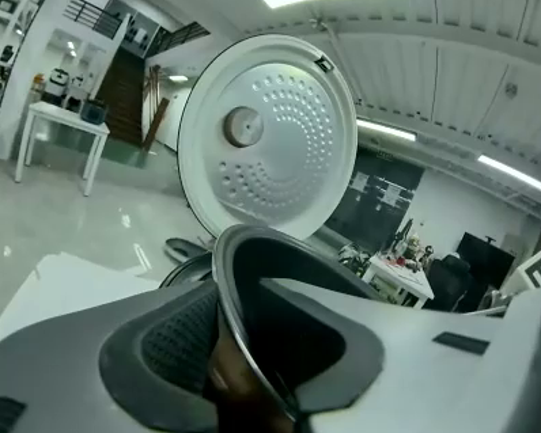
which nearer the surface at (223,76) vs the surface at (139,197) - The surface at (223,76).
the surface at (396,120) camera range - 10.0 feet.
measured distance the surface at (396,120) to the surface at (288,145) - 12.6 feet.
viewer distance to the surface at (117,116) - 11.4 feet.
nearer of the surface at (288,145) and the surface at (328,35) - The surface at (288,145).
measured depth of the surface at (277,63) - 0.6 feet.
